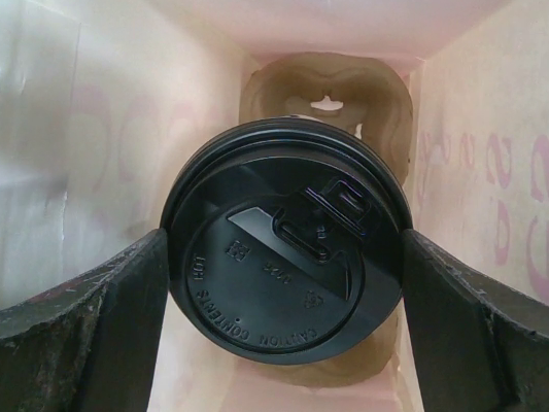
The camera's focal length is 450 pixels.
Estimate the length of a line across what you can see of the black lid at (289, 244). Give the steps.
True size ≈ 8.2 cm
Edges: (272, 120), (305, 362)
Apparent size = √((305 − 272)² + (362 − 120)²) = 244 px
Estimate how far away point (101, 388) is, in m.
0.09
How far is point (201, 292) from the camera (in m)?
0.14
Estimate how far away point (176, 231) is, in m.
0.14
